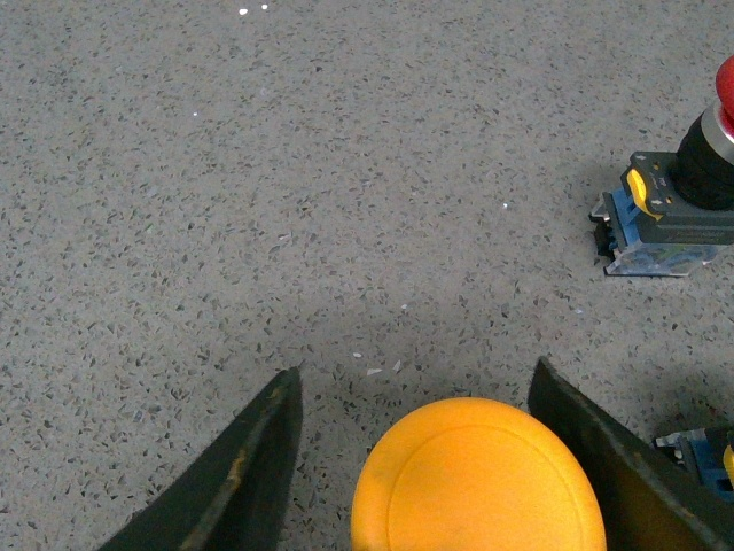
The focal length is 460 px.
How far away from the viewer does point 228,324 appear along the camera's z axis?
6.22 inches

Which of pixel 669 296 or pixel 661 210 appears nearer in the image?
pixel 661 210

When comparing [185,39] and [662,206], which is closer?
[662,206]

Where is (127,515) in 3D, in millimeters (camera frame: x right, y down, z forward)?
(-68, 67, 130)

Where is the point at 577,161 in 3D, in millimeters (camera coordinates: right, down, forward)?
(92, -53, 200)

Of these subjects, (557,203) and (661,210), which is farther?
(557,203)

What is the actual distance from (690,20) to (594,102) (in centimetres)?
9.9

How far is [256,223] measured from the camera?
17.7cm

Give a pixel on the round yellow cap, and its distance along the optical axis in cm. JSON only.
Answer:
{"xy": [476, 480], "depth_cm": 6.8}

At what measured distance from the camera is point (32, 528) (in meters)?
0.127

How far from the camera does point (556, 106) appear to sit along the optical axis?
0.706ft

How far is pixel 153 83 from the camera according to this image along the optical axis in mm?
211

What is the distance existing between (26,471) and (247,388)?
67 mm

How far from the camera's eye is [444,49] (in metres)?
0.231

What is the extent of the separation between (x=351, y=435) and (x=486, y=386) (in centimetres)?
4.7

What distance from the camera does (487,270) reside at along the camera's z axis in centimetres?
17.2

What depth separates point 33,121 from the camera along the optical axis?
0.198m

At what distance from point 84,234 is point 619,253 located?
0.648 feet
